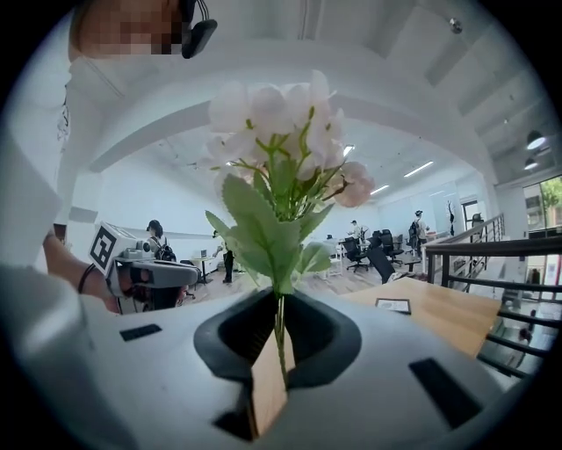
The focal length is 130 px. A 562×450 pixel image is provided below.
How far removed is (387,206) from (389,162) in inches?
81.49

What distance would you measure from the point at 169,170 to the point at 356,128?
177.29 inches

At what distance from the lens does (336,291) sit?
2.346 meters

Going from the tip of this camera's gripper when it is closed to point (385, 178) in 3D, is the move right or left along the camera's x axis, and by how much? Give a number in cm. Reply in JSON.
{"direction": "right", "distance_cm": 463.6}

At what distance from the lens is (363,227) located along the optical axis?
5.562m

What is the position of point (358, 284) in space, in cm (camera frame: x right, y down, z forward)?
(165.7, 133.2, 248.0)

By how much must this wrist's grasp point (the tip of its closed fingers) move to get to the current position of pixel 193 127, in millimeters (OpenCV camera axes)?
(-701, -814, 708)

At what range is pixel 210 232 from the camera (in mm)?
4446

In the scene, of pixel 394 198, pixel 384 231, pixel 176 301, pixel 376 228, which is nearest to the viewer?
pixel 176 301

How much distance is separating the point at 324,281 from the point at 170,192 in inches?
167.91

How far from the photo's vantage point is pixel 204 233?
4036 millimetres

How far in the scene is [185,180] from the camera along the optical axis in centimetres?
305.0

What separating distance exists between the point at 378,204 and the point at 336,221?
2.313m

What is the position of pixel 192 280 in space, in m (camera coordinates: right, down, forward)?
(-0.136, 0.089, 0.171)

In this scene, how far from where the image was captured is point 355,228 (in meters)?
5.493

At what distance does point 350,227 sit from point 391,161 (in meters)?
3.171

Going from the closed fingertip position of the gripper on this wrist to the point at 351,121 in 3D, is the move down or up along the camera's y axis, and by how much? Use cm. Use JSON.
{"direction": "up", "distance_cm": 231.0}

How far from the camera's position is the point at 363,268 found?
11.596 feet

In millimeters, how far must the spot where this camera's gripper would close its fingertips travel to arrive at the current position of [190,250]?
4172

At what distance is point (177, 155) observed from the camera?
2.329m

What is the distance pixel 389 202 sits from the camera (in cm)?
494.4

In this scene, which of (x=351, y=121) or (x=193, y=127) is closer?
(x=193, y=127)

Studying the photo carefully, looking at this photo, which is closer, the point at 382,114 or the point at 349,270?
the point at 382,114

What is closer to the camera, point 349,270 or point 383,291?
point 383,291

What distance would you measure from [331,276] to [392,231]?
377.7 cm

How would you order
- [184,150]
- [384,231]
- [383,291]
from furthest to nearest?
1. [384,231]
2. [184,150]
3. [383,291]

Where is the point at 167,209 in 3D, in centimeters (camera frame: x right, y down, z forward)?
(-259.7, -29.4, 245.5)
